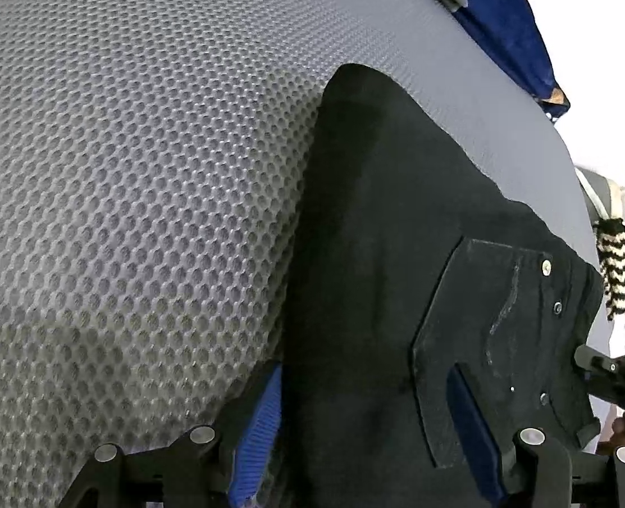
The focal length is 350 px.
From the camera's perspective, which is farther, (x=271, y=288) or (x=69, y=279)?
(x=271, y=288)

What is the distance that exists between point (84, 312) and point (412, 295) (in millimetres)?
118

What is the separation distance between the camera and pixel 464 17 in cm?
36.6

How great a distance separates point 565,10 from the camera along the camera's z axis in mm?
364

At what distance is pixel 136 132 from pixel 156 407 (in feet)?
0.32

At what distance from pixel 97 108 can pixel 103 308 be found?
0.249 feet

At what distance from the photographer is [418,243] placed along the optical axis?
5.22 inches

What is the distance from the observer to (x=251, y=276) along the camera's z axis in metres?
0.13

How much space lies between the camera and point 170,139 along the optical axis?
0.412 ft

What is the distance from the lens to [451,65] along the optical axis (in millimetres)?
303

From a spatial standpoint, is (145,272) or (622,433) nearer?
(145,272)

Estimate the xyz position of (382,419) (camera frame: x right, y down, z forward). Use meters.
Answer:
(0.025, 0.061, 0.115)

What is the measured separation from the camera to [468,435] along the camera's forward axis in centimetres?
7.9

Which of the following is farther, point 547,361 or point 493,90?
point 493,90

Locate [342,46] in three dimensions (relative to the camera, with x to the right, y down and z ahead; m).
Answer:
(0.015, -0.139, 0.202)

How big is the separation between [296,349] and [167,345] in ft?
0.15

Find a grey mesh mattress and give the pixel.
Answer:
(100, 178)

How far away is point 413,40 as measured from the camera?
10.52 inches

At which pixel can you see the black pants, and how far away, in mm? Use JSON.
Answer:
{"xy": [375, 291], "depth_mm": 123}
